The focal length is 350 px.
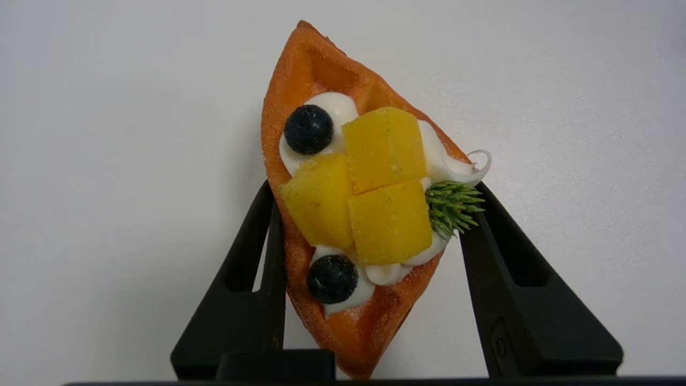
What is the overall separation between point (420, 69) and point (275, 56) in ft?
0.24

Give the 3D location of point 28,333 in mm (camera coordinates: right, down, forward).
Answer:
(-138, 58, 148)

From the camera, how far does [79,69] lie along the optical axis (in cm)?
16.4

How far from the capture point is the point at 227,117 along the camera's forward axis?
0.539 ft

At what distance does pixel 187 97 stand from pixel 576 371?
0.18 m

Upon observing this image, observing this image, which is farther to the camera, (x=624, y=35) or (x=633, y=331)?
(x=624, y=35)

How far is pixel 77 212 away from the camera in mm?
155

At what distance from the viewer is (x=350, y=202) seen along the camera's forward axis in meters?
0.09

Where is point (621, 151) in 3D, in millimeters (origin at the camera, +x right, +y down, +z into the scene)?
(135, -23, 169)

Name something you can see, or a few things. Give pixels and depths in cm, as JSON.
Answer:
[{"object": "triangle bread", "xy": [353, 192], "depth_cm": 9.4}]

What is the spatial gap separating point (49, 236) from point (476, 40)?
223 millimetres

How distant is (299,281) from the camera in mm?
106

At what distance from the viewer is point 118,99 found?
6.42 inches

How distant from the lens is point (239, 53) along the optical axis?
0.554 feet

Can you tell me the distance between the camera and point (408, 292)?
10.6 cm

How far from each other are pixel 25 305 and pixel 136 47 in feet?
0.42

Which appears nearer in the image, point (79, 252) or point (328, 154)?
point (328, 154)

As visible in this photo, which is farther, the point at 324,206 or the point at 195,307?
the point at 195,307
